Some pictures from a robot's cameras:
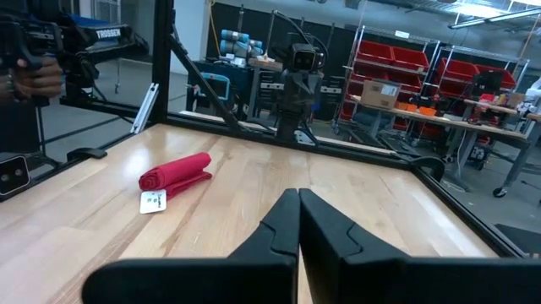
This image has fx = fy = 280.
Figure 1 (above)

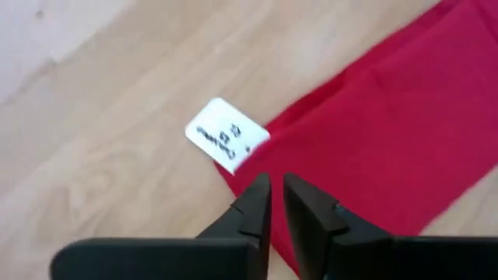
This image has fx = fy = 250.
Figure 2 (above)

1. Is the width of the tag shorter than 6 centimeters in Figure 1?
yep
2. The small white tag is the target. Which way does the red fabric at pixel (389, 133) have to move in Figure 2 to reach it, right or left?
left
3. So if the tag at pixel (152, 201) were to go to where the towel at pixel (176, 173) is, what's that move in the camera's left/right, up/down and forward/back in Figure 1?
right: 1.6 centimeters, up: 3.5 centimeters, forward: 4.8 centimeters
